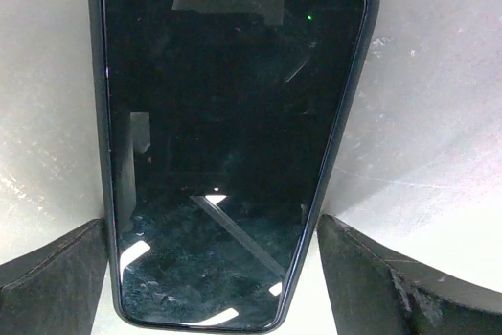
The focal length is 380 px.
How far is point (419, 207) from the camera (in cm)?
14.6
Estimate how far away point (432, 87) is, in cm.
12.0
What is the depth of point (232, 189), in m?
0.131
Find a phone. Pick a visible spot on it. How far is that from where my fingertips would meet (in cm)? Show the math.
Where the fingertips would meet: at (212, 226), depth ≈ 14.9 cm
Phone: at (229, 53), depth ≈ 10.7 cm
Ahead = object depth - fingertip depth = 10.7 - 14.9 = -4.2 cm
Right of the fingertips ≈ 0.5 cm
Down from the fingertips ≈ -5.5 cm
Distance = √(ahead² + right² + down²) = √((-4.2)² + 0.5² + (-5.5)²) = 6.9 cm
